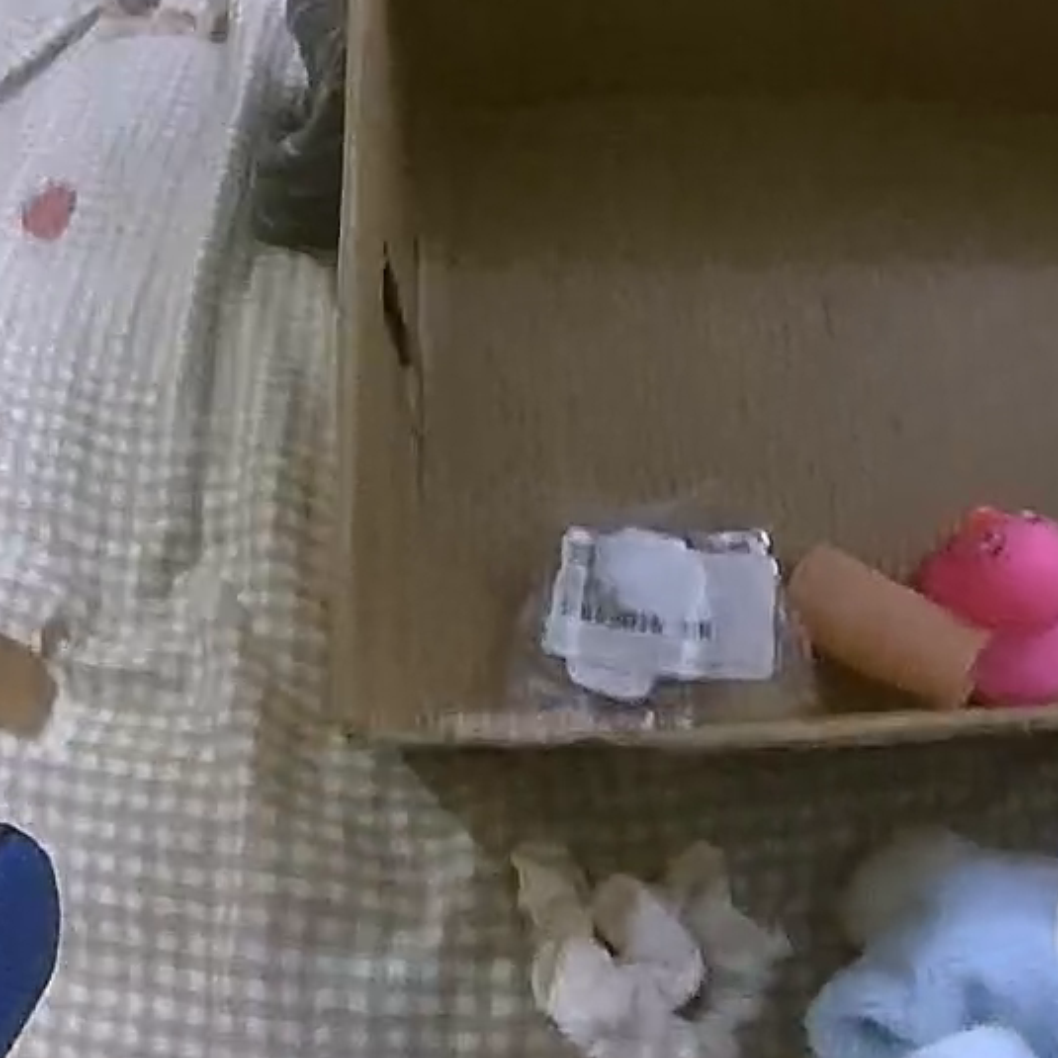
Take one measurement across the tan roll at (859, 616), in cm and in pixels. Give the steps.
Actual size ~ 4.9 cm
Edges: (790, 579), (971, 677)
Size in the image = sqrt((971 - 790)**2 + (677 - 579)**2) = 206 px
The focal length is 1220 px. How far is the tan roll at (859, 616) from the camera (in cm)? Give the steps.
Depth = focal length * actual size / size in the image = 1220 * 4.9 / 206 = 29.0 cm
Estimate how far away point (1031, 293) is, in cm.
32.2
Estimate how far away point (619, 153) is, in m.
0.33
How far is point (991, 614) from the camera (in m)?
0.27
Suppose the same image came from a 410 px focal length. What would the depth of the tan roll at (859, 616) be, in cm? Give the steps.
Depth = focal length * actual size / size in the image = 410 * 4.9 / 206 = 9.8 cm
